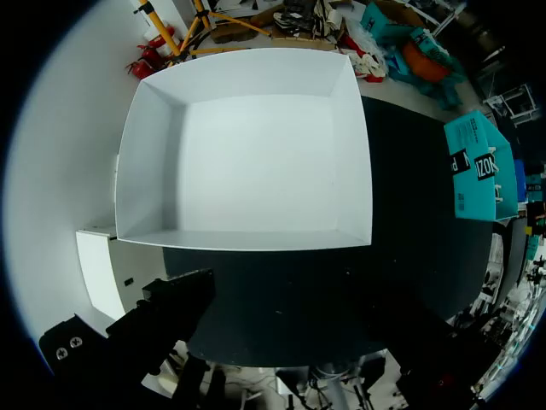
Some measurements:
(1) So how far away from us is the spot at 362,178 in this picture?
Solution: The depth is 0.211 m.
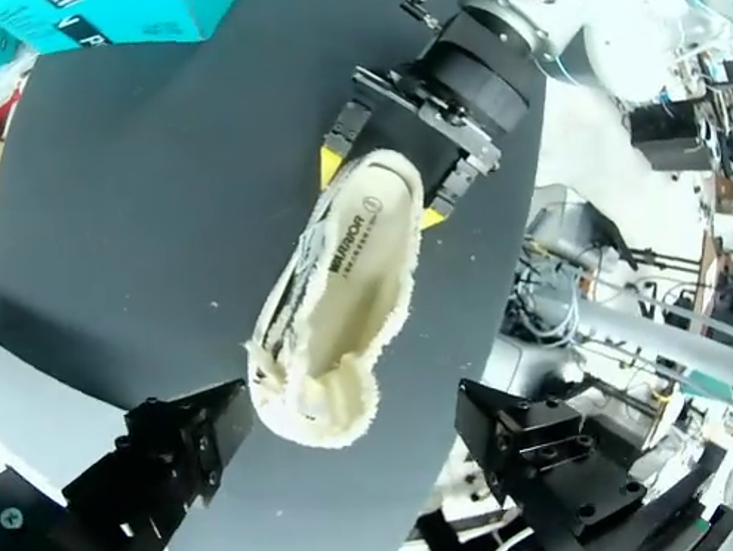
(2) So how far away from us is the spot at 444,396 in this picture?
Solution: The depth is 0.344 m.
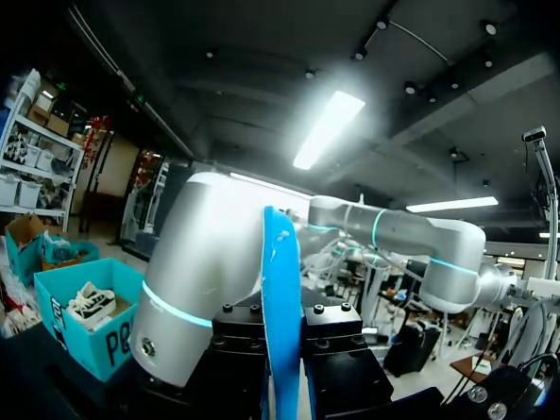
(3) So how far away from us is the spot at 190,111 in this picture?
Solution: The depth is 3.112 m.
